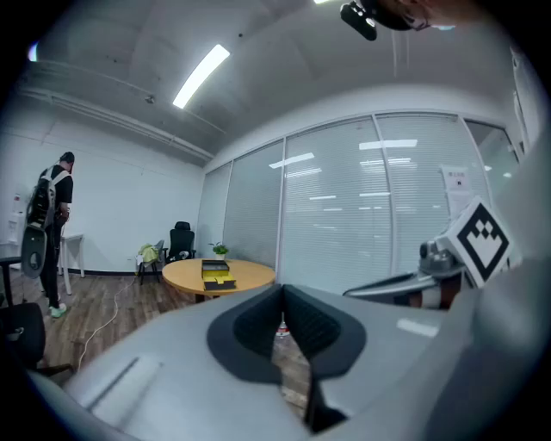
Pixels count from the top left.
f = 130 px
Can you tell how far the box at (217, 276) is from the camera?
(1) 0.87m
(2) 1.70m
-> 1
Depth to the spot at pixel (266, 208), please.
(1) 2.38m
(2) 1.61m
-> 2
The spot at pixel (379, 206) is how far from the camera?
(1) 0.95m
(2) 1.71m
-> 1
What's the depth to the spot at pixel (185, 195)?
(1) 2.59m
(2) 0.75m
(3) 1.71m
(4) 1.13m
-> 1
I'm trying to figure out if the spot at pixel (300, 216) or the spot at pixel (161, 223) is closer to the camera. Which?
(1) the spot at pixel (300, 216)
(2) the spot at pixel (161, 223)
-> 1
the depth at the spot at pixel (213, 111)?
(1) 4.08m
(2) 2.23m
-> 2
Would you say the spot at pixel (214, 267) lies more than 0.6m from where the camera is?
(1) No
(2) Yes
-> 2
